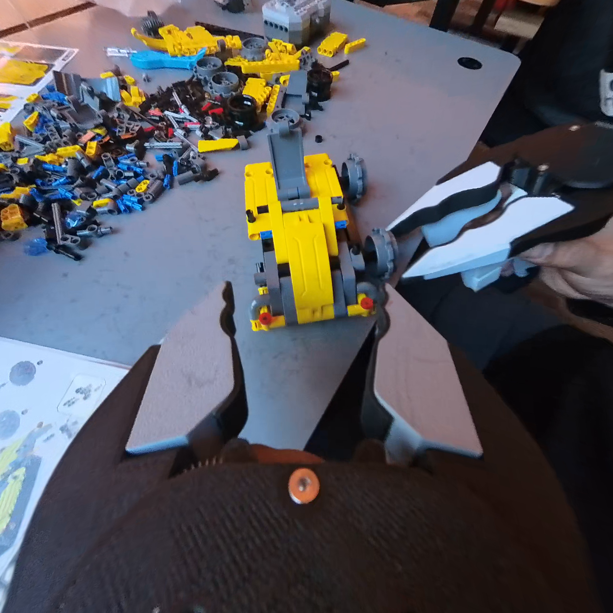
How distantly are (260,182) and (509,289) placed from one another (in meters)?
0.241

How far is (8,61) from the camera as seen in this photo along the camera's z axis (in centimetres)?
30.8

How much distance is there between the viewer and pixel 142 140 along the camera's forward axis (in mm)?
256

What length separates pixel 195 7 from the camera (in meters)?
0.399

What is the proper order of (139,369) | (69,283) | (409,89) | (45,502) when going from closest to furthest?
(45,502), (139,369), (69,283), (409,89)

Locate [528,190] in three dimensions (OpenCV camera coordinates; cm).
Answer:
(16.0, -8.3, 18.5)

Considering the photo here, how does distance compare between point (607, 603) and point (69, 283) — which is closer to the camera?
point (607, 603)

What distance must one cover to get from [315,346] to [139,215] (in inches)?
7.37

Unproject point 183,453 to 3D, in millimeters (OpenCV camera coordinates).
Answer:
(-29, 35, 60)

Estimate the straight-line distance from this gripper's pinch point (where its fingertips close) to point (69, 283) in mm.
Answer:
177

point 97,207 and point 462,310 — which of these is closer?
point 97,207

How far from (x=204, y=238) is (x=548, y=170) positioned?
0.248m

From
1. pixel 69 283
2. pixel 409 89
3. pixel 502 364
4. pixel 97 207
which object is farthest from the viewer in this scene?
pixel 409 89

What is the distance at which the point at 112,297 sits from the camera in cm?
18.5

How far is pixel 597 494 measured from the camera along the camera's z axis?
145 millimetres

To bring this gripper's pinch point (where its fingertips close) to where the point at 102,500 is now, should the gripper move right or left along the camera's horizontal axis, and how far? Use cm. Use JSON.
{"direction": "left", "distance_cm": 4.0}

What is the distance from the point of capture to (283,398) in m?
0.163

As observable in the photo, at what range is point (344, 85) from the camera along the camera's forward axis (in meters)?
0.328

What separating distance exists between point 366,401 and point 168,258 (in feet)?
0.625

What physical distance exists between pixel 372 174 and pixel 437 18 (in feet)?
4.592

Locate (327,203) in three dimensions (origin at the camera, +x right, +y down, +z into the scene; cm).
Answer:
(1.4, -6.7, 16.9)

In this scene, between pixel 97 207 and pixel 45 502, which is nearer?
pixel 45 502

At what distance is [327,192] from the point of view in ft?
0.594

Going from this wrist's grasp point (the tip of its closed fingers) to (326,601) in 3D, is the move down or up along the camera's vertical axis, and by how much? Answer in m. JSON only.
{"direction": "down", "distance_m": 0.058}

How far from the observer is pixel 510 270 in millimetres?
222

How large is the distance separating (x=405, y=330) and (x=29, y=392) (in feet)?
0.706

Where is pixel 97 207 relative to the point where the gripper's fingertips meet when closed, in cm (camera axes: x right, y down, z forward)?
(-17.3, -6.7, 6.2)
